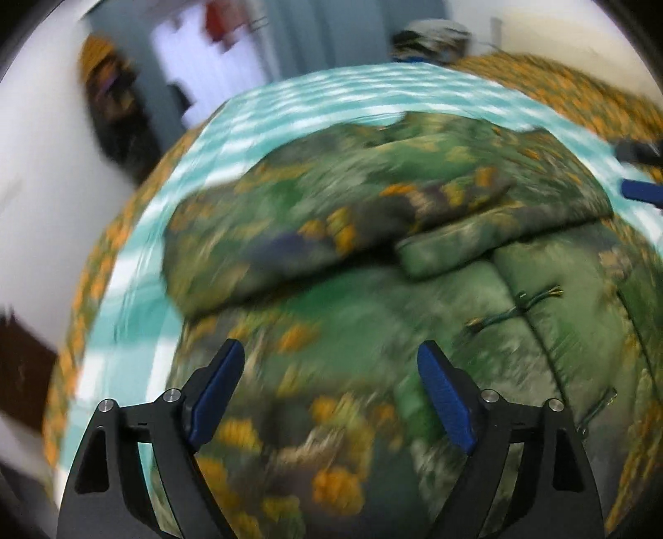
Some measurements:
For my depth test, please say which of the surface at 510,430 and the teal checked sheet located at 314,104 is the farther object.
a) the surface at 510,430
b) the teal checked sheet located at 314,104
-> b) the teal checked sheet located at 314,104
Is the green floral garment located at 372,215 less than 10 centimeters from the camera?
a) No
b) Yes
-> a) No
Is distance camera to the surface at 245,145 smaller than 120 centimeters?
a) Yes
b) No
-> a) Yes
Please tell me the depth of the surface at 255,173 as seen from the camera.
a) 21 centimeters
b) 32 centimeters
-> b) 32 centimeters
